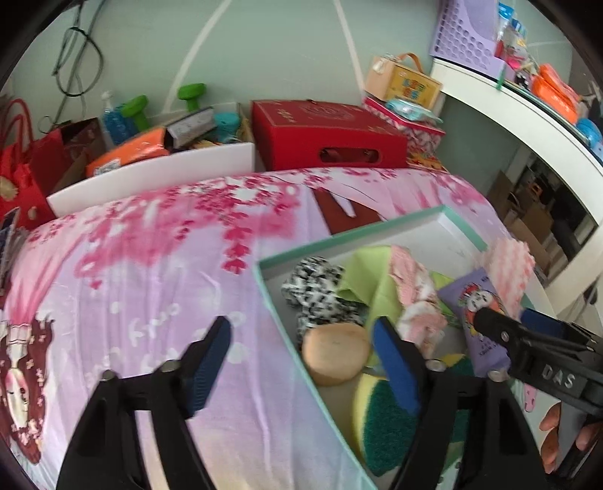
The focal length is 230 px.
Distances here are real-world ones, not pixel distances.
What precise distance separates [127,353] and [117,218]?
192 mm

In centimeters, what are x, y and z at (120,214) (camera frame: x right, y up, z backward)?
(-25.0, 6.3, -24.6)

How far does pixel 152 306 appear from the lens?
181mm

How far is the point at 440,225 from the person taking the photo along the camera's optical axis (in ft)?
0.986

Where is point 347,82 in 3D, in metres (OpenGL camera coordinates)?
(0.138, 0.523, -0.527)

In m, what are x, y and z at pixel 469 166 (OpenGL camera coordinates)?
(0.934, 0.517, -0.953)

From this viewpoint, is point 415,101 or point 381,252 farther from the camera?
point 415,101

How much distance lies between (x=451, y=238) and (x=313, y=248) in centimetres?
22.0

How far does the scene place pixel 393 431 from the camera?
0.349 ft

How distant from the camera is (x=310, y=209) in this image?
0.286 metres

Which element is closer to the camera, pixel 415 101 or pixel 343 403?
pixel 343 403

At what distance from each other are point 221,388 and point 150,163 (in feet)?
1.051

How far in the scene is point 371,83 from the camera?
20.15 inches

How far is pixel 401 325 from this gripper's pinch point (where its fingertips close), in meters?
0.067

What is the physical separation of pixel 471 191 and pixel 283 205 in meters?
0.419

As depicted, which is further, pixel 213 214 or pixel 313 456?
pixel 213 214

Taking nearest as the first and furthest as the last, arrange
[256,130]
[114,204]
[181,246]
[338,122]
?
[181,246] → [114,204] → [338,122] → [256,130]

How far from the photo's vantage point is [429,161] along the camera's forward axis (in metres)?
0.534

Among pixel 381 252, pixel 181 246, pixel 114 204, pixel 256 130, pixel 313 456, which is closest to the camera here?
pixel 313 456

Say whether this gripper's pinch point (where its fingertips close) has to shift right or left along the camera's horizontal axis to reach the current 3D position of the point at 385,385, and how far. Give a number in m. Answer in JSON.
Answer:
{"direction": "right", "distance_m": 0.051}

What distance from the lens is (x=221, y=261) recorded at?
0.733 feet

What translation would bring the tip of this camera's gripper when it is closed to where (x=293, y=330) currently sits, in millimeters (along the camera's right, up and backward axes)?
(-6, -24, -56)

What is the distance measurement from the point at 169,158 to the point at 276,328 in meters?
0.289

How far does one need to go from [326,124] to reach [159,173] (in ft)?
1.043

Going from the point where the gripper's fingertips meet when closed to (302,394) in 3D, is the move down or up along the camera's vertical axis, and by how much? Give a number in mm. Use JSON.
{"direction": "down", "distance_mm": 68}

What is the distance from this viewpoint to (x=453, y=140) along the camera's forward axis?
0.794 meters

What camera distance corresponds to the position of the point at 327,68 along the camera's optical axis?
484 mm
